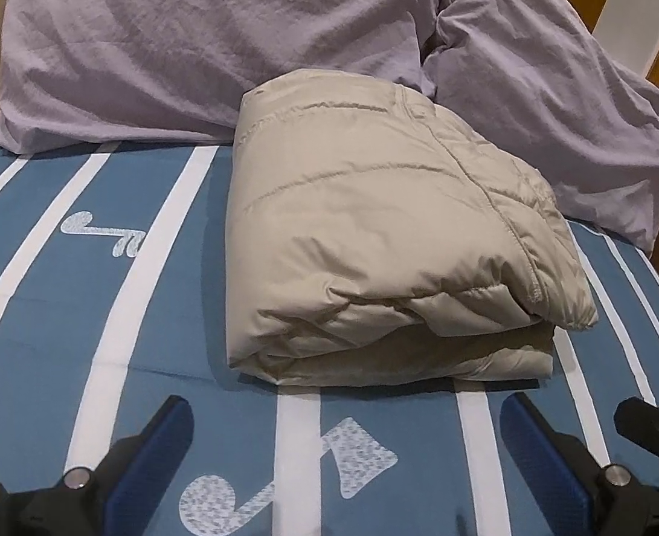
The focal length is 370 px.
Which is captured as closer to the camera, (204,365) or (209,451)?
(209,451)

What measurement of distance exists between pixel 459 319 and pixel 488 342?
2.45 inches

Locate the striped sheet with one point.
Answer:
[17, 325]

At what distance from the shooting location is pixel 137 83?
360 millimetres

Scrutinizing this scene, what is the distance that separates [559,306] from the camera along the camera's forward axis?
227 mm

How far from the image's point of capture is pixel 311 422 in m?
0.227

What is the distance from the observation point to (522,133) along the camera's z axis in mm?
440

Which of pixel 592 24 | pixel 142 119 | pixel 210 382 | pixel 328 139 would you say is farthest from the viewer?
pixel 592 24

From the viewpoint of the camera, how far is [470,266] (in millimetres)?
195

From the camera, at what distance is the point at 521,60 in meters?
0.407

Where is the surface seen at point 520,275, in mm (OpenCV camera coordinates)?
(117, 3, 207)

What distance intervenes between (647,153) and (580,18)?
277 millimetres

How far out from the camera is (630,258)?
521 mm

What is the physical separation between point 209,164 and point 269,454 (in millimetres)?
324

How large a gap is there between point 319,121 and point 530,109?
0.329 meters

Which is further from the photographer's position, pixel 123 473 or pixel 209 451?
pixel 209 451

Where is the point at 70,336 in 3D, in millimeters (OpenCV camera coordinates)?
(-196, 47, 227)

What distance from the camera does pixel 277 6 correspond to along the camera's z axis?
35.5 cm
